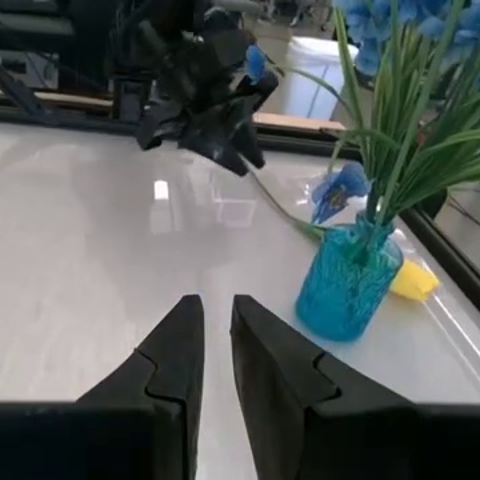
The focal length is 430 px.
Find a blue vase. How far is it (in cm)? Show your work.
Position in the image: (356, 262)
Edge pixels: (313, 260), (386, 293)
Size in the image = sqrt((386 - 313)^2 + (293 - 260)^2) = 80 px
Physical size: about 6.1 cm
Depth = focal length * physical size / size in the image = 430 * 6.1 / 80 = 32.8 cm
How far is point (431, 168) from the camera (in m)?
0.256
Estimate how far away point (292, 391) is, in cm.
6.4
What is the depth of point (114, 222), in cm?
47.2
